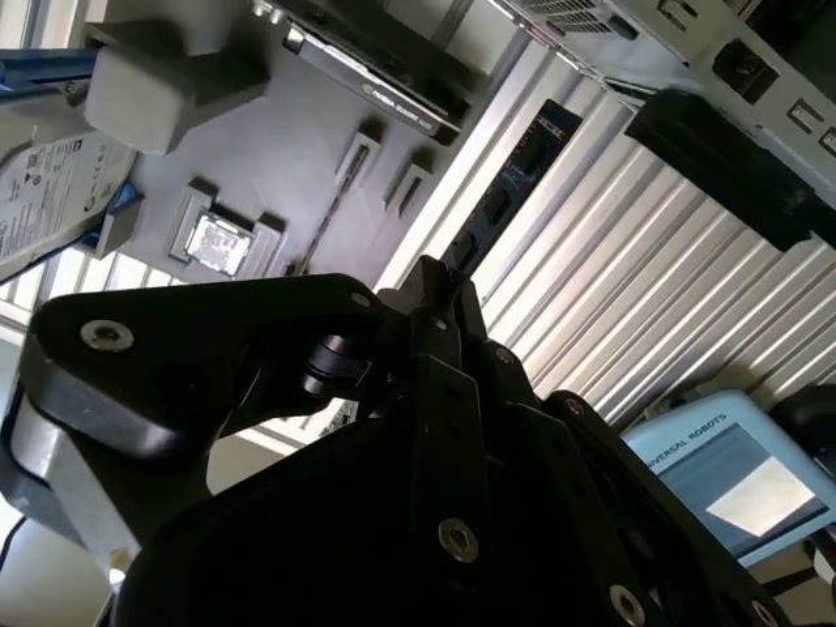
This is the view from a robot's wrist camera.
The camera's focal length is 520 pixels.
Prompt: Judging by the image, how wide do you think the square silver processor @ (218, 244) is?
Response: ~36 mm

